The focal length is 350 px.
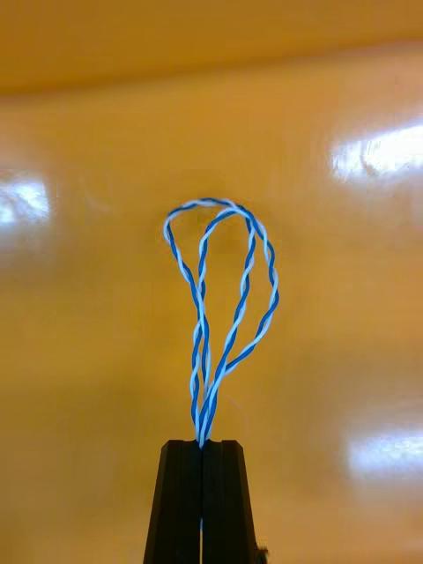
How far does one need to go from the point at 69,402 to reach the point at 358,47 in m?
0.17

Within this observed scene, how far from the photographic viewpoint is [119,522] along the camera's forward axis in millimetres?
158

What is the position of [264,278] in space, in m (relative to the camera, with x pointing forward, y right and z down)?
(0.132, 0.023, -0.001)

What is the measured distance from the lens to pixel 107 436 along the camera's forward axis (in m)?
0.15

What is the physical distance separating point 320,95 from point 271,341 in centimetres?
9.0

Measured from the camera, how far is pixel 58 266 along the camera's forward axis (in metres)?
0.13

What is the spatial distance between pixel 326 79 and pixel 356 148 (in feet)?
0.08

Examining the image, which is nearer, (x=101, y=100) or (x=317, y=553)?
(x=101, y=100)

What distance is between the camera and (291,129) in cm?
12.0

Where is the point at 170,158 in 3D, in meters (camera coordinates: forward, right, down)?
(0.122, -0.012, -0.044)

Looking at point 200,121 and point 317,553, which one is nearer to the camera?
point 200,121

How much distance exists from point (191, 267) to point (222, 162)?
0.04m

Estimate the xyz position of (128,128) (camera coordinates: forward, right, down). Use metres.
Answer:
(0.120, -0.026, -0.053)

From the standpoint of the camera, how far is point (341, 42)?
0.11 metres

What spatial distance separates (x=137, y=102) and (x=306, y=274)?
0.09 meters

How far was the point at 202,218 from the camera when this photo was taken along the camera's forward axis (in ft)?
0.42

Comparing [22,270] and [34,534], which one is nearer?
[22,270]

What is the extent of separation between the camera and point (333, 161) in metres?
0.12

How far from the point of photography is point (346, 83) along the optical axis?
116 millimetres

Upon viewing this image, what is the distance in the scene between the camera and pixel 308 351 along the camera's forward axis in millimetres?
138
